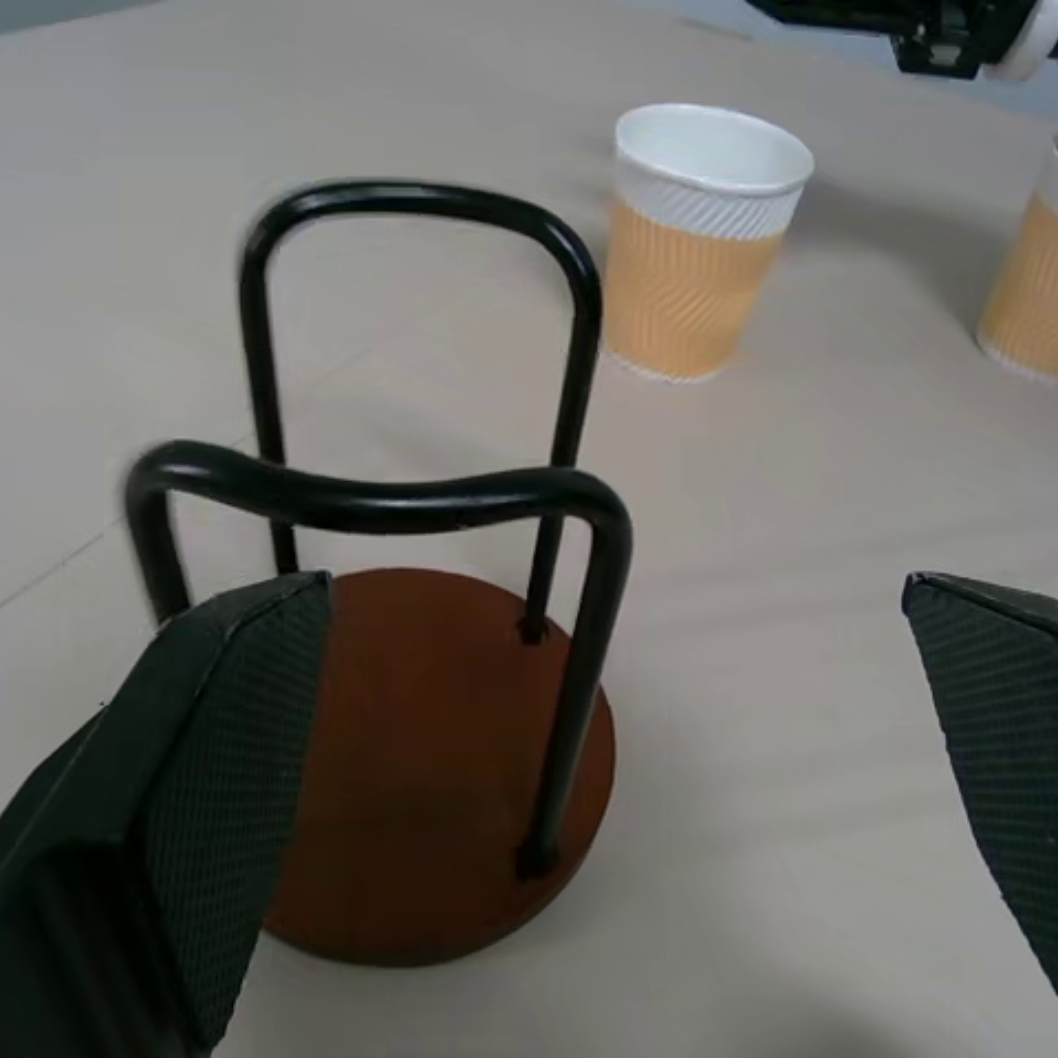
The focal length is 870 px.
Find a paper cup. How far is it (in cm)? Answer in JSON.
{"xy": [715, 214], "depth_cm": 29.6}
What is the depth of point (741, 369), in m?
0.361
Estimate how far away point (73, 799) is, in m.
0.061
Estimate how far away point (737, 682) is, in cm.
24.3
